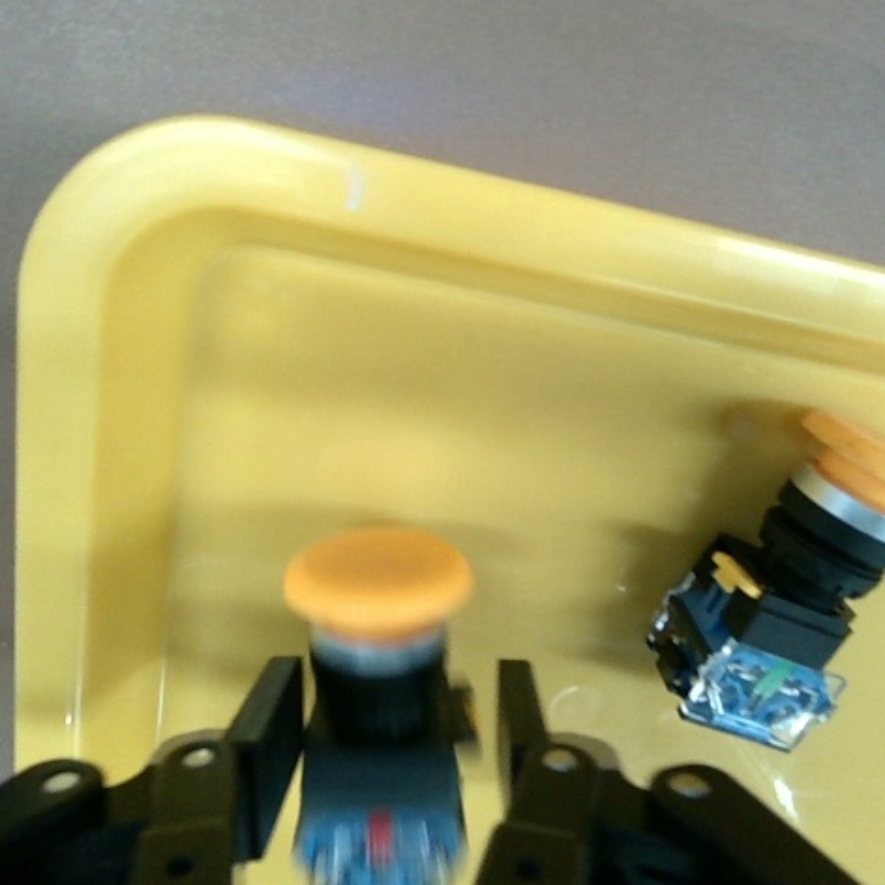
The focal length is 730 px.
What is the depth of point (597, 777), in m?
0.11
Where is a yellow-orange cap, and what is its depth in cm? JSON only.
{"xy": [379, 580], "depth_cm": 15.5}
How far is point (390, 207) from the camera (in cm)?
12.7
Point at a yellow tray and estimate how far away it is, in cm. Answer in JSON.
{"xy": [90, 246], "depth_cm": 12.4}
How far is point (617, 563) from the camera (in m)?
0.19
